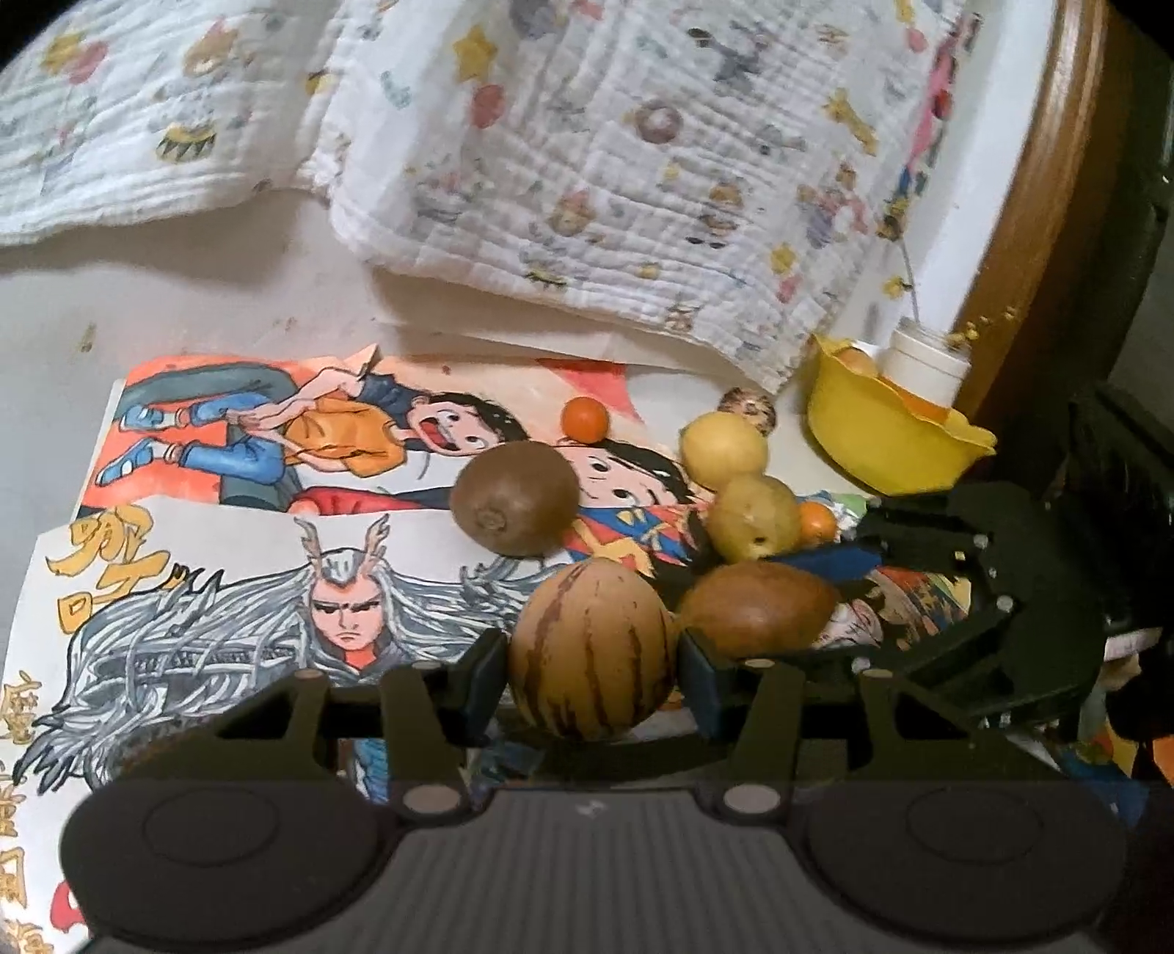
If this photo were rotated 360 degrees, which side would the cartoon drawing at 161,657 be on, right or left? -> Left
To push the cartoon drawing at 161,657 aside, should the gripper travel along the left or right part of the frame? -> Left
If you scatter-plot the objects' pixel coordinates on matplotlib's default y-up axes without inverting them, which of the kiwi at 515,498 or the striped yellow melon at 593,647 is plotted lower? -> The kiwi
